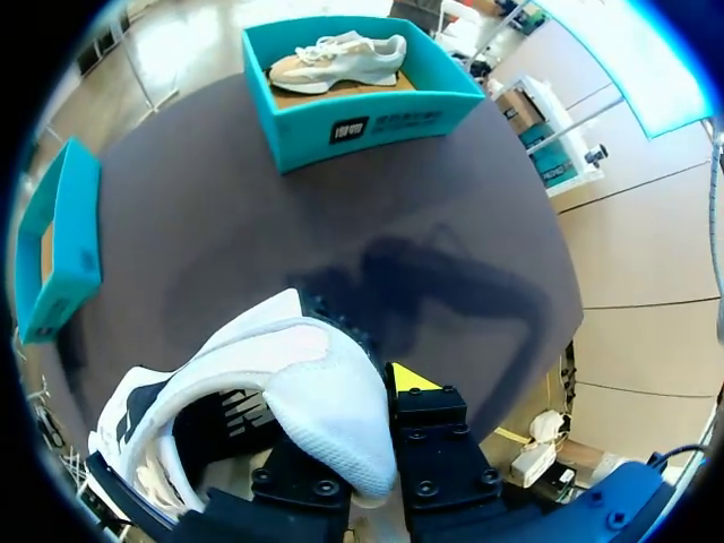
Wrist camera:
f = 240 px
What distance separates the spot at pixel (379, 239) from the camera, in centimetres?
37.0 cm.
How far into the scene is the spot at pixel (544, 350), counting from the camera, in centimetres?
48.4 cm.
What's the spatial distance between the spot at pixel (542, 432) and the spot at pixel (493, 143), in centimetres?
217.1 cm.
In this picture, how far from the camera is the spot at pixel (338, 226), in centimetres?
35.2 cm.
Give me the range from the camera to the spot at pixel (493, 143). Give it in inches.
19.5 in.
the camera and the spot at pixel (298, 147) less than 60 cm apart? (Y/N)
Y.
